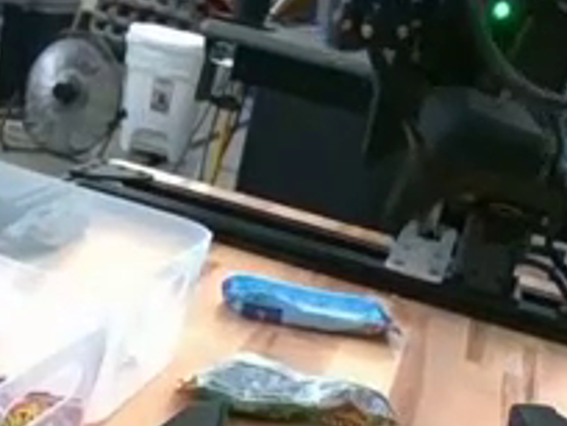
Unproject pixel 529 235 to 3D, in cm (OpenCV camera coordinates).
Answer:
(21.7, 2.1, 79.4)

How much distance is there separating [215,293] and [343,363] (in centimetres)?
13.4

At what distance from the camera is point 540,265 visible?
85.2cm

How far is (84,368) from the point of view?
418 millimetres

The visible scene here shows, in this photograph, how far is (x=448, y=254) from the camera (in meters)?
0.87

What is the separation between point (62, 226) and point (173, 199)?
0.34m

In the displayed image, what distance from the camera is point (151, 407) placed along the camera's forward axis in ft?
1.69

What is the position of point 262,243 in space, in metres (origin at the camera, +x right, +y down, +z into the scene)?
(-0.020, 0.031, 0.872)

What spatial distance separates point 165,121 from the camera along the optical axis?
379.2 centimetres

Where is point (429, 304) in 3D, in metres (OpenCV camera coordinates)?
(0.132, 0.084, 0.814)

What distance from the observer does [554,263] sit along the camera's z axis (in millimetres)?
855

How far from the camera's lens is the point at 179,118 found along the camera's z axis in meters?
3.79

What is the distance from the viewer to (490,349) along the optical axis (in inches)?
29.28

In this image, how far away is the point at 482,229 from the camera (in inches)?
32.14
